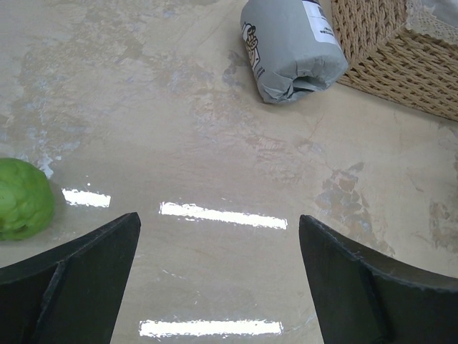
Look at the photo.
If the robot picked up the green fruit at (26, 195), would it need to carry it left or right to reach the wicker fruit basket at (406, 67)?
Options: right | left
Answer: right
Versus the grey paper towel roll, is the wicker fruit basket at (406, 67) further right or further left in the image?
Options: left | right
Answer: right
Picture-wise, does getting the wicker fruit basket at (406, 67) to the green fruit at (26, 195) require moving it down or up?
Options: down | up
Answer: down
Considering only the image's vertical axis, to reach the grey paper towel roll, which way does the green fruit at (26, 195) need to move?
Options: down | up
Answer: up
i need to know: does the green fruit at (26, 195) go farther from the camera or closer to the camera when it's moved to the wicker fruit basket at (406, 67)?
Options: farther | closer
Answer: farther
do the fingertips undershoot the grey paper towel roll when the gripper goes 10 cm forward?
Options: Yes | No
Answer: Yes
